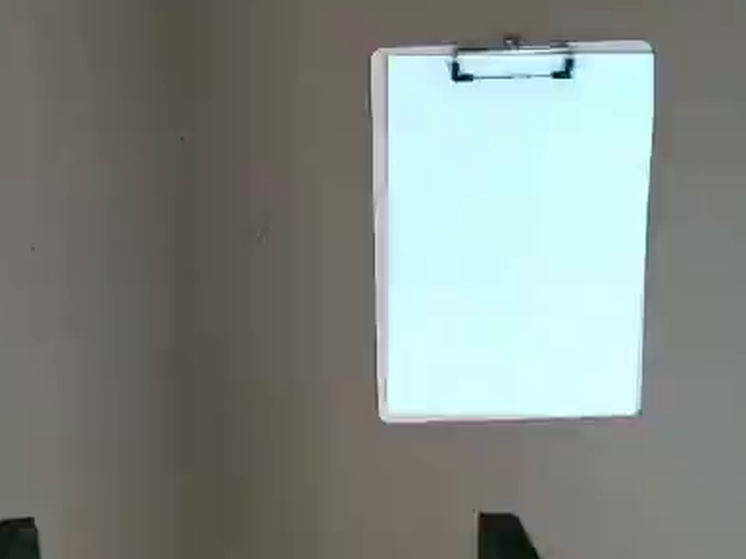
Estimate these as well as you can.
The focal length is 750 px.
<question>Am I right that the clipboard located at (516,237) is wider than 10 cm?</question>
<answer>yes</answer>
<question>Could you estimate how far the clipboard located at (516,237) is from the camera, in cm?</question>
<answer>60.9 cm</answer>
